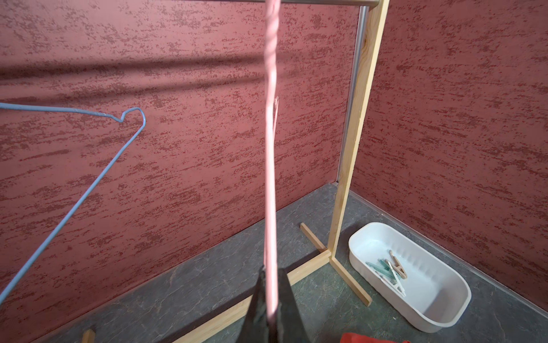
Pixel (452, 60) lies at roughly 19.2 inches from the camera.
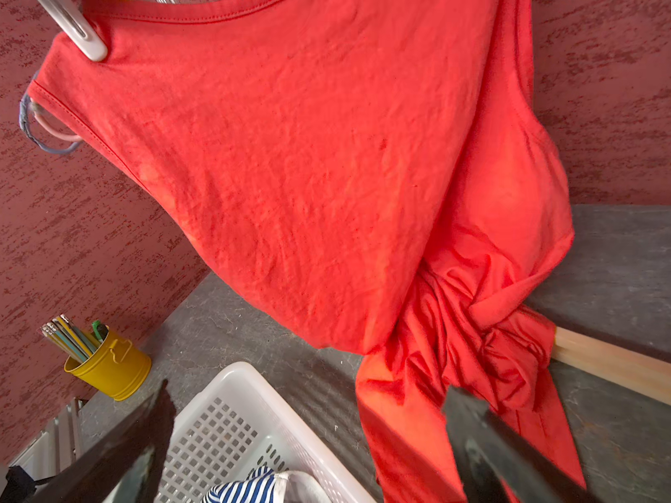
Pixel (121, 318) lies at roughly 25.5 inches from the camera.
